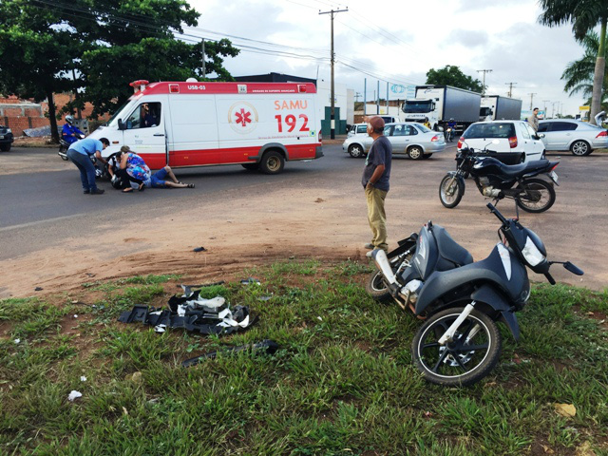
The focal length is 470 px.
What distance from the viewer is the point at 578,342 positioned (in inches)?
142

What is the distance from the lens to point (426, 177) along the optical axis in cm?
1451

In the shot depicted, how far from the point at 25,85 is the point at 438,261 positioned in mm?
29567

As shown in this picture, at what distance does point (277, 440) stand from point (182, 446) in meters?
0.51

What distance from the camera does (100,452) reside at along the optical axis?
2.48m

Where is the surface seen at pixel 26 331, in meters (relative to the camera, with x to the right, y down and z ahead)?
(-2.21, 0.82, 3.73)

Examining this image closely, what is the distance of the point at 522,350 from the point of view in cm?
355

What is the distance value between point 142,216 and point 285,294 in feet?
17.6

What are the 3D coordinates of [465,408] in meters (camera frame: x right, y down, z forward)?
(0.97, 1.08, 2.82)

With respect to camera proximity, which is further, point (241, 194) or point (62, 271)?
point (241, 194)

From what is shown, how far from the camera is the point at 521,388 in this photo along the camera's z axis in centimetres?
307

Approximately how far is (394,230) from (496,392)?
15.4 ft

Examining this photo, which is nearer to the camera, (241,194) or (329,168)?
(241,194)

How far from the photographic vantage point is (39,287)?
510 centimetres

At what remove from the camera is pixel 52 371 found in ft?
10.6

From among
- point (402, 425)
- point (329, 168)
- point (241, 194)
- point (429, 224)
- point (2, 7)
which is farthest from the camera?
point (2, 7)

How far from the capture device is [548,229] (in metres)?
7.72

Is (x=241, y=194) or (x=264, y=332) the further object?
(x=241, y=194)

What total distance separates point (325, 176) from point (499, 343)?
39.9 feet

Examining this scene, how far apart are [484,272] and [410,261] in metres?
1.00

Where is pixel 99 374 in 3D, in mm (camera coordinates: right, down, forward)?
(-1390, 997, 3188)

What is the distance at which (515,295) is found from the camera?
3105 mm

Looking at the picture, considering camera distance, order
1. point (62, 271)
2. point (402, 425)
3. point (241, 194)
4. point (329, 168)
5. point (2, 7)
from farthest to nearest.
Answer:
point (2, 7) → point (329, 168) → point (241, 194) → point (62, 271) → point (402, 425)
